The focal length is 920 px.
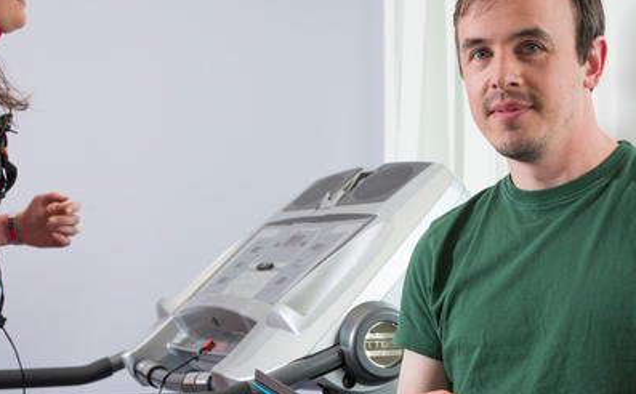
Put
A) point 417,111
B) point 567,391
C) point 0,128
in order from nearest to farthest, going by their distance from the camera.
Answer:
point 567,391
point 0,128
point 417,111

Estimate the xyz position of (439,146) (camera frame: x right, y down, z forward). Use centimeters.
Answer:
(31, -13, 240)

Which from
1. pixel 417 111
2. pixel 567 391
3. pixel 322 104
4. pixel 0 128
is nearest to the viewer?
pixel 567 391

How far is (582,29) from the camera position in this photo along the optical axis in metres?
1.25

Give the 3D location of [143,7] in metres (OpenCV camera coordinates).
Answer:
(-0.54, -0.59, 2.86)

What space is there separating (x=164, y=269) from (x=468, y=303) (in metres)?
1.76

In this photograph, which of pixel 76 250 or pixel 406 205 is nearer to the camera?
pixel 406 205

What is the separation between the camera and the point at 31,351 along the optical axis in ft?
8.71

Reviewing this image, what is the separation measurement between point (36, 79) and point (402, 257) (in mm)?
1545

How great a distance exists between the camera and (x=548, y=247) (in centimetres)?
117

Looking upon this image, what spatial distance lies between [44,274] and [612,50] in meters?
1.71

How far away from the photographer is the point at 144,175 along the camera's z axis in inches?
112

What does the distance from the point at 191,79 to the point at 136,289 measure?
68cm

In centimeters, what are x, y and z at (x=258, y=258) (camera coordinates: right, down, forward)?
(-12, 12, 181)

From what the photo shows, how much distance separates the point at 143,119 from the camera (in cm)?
284

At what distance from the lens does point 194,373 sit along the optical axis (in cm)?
159

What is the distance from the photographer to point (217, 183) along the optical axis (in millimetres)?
2930

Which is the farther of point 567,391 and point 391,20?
point 391,20

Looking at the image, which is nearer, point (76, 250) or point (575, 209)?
point (575, 209)

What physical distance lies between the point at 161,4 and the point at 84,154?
0.53 metres

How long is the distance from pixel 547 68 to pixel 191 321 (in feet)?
3.01

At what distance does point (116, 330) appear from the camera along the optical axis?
109 inches

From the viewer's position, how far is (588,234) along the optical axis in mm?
1140
